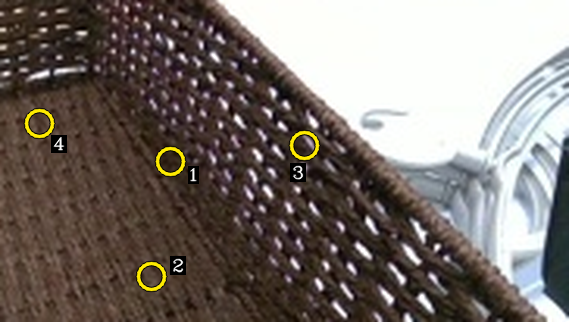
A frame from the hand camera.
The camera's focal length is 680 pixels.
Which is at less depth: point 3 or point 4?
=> Point 3
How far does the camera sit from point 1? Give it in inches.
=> 13.6 in
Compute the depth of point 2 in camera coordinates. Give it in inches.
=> 12.0 in
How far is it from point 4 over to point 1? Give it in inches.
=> 3.4 in
